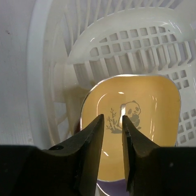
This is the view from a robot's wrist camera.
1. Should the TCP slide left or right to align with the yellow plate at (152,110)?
Right, that's it.
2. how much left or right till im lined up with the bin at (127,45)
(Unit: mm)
It comes to 21 mm right.
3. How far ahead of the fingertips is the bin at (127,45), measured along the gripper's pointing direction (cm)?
Roughly 19 cm.
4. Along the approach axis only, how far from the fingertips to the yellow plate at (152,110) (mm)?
Roughly 63 mm.
